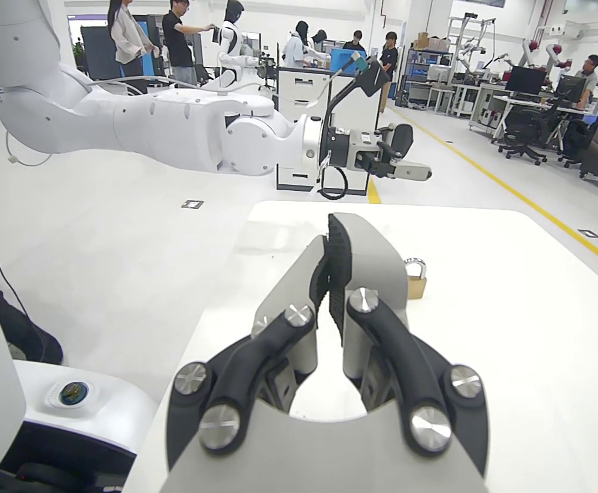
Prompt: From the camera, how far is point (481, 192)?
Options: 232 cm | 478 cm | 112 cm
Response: 232 cm

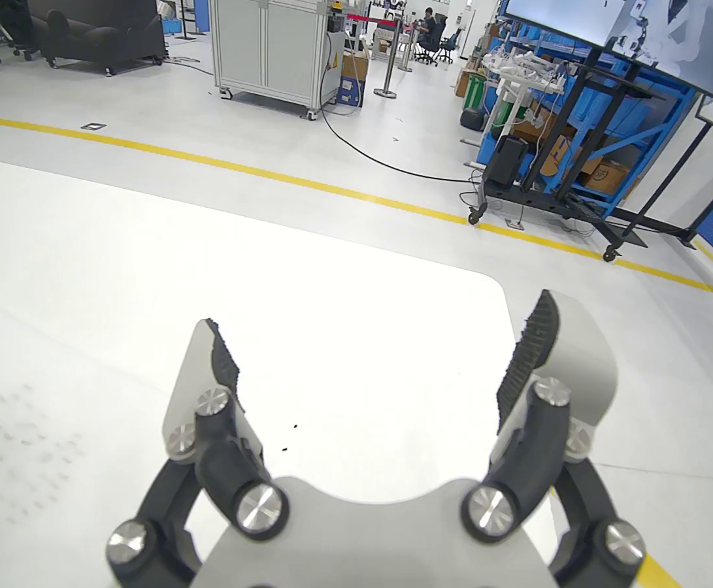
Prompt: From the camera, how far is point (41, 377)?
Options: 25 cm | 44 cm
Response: 25 cm

